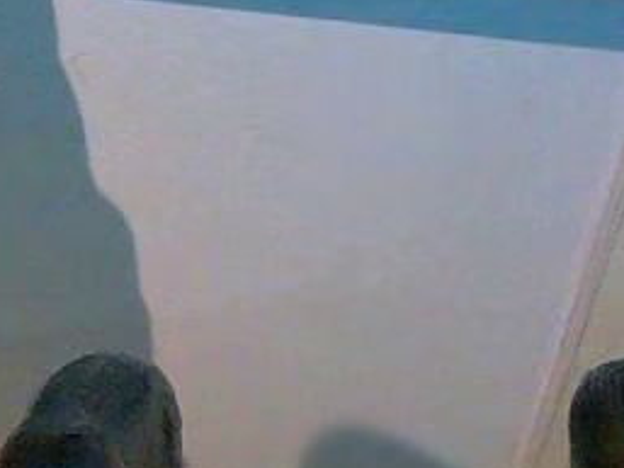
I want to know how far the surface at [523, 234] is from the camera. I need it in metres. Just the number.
0.272
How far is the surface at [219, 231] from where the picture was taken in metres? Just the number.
0.312
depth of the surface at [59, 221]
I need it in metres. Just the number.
0.334
